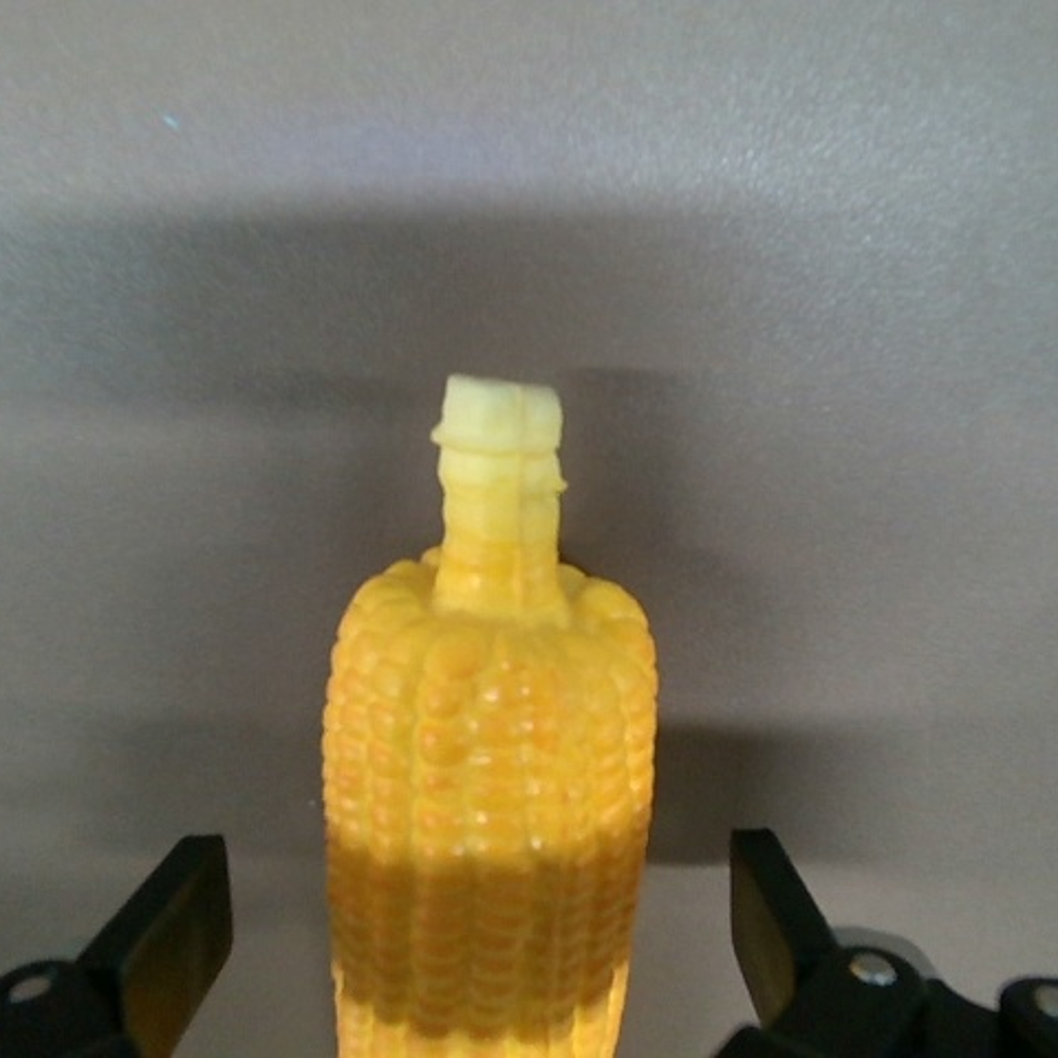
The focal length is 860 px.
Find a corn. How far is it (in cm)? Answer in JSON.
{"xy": [488, 772], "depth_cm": 11.5}
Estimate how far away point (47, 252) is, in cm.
14.1
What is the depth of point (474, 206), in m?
0.134
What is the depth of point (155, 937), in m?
0.119
